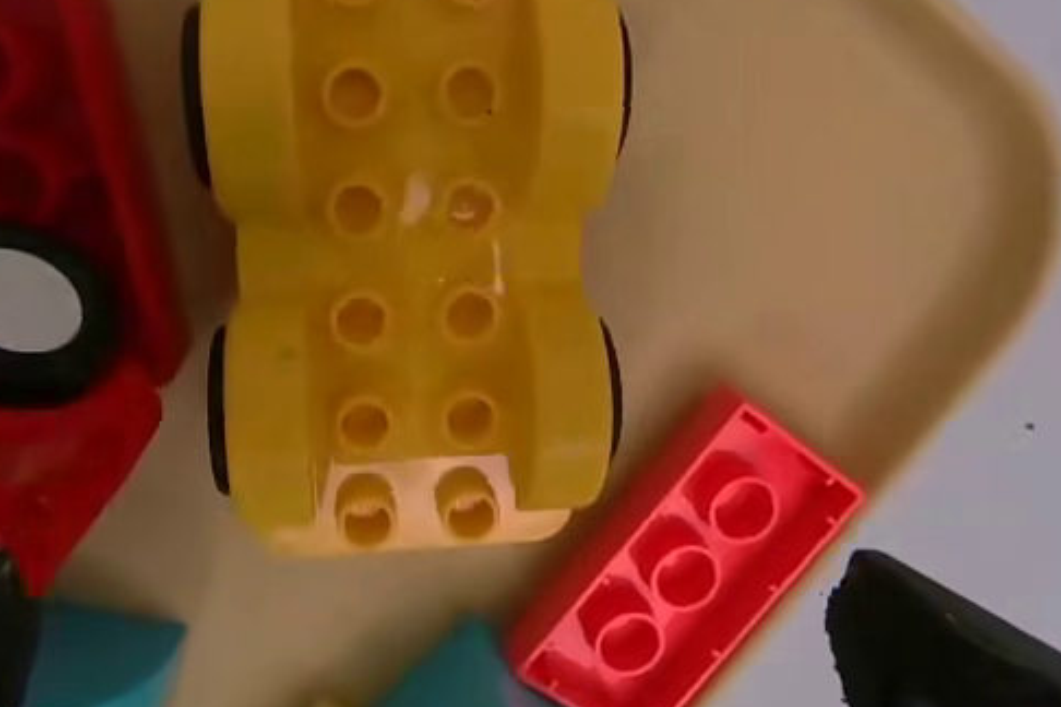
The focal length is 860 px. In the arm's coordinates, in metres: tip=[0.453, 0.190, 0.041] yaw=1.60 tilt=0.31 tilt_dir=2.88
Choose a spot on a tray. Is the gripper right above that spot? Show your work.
Tray: pixel (996, 184)
Spot straight below the gripper: (403, 470)
Offset right in the picture ~ 0.111 m
Offset up in the picture ~ 0.043 m
Picture right, in the arm's axes = (cos(yaw), sin(yaw)) = (cos(1.60), sin(1.60)) = (-0.029, 1.000)
Picture up, in the arm's axes = (-sin(yaw), cos(yaw)) = (-1.000, -0.029)
Move = offset right * picture right + offset up * picture up = 0.111 * (-0.029, 1.000) + 0.043 * (-1.000, -0.029) = (-0.046, 0.110) m
Target = tip + move = (0.453, 0.190) + (-0.046, 0.110) = (0.407, 0.300) m
Distance to move = sqrt((-0.046)**2 + 0.110**2) = 0.119 m
Lined up (within 0.02 m)? 0.119 >= 0.02, so no
